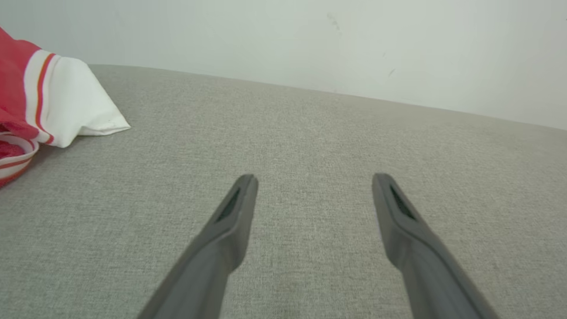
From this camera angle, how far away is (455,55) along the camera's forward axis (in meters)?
0.63

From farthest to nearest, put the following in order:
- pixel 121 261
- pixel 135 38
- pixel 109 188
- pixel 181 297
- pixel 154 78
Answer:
pixel 135 38 > pixel 154 78 > pixel 109 188 > pixel 121 261 > pixel 181 297

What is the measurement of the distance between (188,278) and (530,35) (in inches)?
34.05

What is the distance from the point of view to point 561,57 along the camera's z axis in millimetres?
636

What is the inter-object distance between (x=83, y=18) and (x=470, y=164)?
0.71 meters

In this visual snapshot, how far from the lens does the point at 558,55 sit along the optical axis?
632 millimetres

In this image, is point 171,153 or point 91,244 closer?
point 91,244

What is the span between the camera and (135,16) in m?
0.56

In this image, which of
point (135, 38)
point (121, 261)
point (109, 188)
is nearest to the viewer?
point (121, 261)

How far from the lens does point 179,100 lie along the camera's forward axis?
342mm

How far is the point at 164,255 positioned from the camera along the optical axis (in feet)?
0.60

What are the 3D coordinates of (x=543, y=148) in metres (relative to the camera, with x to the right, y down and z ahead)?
(0.380, -0.015, 0.386)

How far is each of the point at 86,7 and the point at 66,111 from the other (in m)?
0.44

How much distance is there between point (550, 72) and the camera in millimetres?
659

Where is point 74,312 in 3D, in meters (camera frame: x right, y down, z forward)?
(-0.107, 0.078, 0.156)

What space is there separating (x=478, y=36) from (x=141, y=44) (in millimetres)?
738

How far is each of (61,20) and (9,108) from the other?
492 millimetres

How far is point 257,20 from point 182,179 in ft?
1.49

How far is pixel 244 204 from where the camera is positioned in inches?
3.54

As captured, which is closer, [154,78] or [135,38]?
[154,78]

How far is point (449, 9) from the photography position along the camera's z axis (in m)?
0.57

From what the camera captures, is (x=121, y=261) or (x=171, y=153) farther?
(x=171, y=153)

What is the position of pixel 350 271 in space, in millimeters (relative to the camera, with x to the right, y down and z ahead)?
(43, 73, 190)
